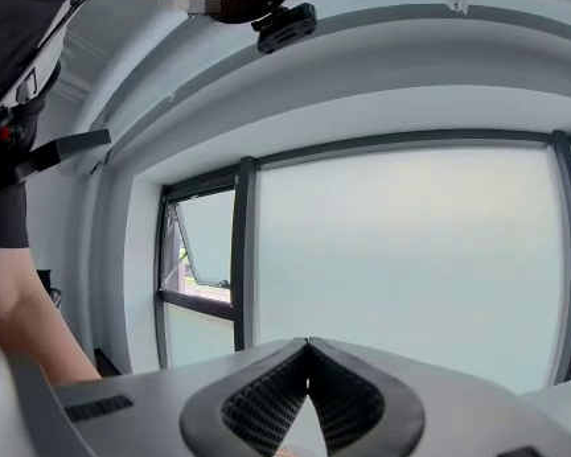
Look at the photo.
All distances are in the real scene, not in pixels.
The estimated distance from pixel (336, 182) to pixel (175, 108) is 38.5 inches.
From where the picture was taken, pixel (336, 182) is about 37.0 inches away.
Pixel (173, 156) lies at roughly 41.7 inches from the camera.
